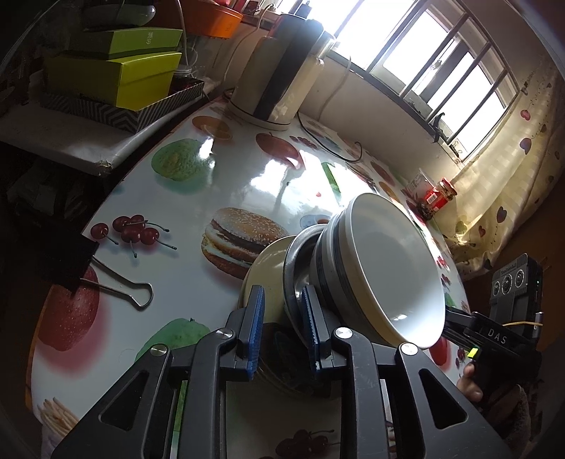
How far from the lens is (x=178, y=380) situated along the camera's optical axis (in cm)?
6.1

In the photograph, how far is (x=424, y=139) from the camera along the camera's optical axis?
0.588m

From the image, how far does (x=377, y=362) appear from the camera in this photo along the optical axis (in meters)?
0.064

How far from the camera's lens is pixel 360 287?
91 mm

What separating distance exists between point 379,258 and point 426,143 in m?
0.728

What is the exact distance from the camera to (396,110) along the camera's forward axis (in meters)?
0.536

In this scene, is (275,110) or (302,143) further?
(302,143)

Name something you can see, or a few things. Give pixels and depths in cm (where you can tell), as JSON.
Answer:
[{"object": "metal dish", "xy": [294, 254], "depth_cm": 14.0}, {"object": "electric kettle", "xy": [279, 77], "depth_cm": 26.2}, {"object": "curtain", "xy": [504, 169]}, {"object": "binder clip", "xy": [88, 272]}, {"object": "fruit-print table", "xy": [198, 197], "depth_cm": 21.7}, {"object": "red-lidded jar", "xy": [437, 197], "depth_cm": 49.0}]

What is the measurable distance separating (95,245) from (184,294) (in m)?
0.092

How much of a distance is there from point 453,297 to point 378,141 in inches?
21.00

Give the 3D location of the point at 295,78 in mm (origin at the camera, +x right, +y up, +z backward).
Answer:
(26, 282, -312)

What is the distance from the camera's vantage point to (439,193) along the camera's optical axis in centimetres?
48.3

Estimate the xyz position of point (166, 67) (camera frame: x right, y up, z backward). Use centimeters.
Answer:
(-19.1, 28.3, -24.0)

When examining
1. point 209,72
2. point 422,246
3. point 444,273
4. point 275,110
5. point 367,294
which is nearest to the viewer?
point 367,294

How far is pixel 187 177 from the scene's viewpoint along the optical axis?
226 millimetres

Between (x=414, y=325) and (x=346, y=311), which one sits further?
(x=414, y=325)

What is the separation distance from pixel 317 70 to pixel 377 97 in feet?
1.051

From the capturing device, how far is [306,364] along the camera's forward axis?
0.136 metres
